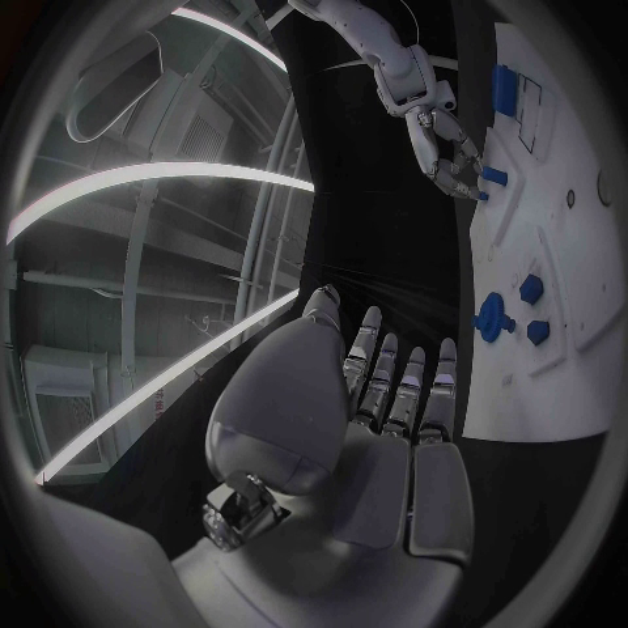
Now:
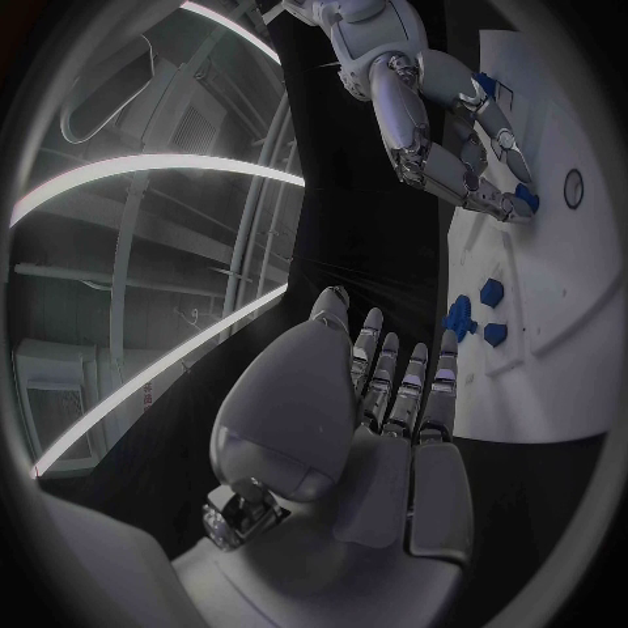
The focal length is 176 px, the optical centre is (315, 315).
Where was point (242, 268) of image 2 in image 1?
[253, 275]
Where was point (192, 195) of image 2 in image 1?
[202, 203]
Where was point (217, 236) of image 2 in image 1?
[227, 243]
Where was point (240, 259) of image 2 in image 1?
[250, 266]
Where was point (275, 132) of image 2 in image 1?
[282, 139]
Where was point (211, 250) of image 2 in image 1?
[221, 257]
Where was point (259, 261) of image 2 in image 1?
[270, 267]
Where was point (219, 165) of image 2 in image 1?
[227, 172]
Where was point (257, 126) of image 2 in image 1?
[263, 133]
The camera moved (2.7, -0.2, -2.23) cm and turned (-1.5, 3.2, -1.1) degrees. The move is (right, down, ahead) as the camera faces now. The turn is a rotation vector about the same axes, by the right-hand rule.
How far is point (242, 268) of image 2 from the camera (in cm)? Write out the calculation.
Same point in image 1: (253, 275)
Lens distortion: too large to triangulate
Depth ≈ 226.7 cm
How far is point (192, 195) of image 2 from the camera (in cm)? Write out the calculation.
Same point in image 1: (202, 203)
Lens distortion: too large to triangulate
Depth ≈ 171.2 cm
